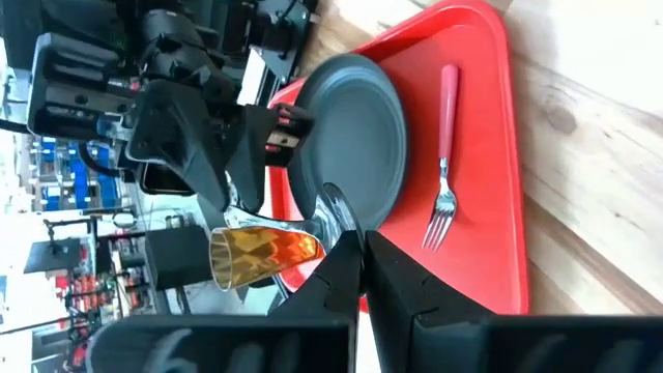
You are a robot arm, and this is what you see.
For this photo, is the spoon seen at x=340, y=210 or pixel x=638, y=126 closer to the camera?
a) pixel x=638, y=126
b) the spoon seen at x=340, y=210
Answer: b)
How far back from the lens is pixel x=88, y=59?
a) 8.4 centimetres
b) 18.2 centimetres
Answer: b)
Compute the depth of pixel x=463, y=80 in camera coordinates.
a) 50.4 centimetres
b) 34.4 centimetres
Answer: b)
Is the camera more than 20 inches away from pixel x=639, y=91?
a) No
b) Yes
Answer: a)
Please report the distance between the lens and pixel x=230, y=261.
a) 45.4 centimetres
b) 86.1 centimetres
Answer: a)
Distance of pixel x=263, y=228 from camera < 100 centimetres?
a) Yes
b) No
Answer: a)
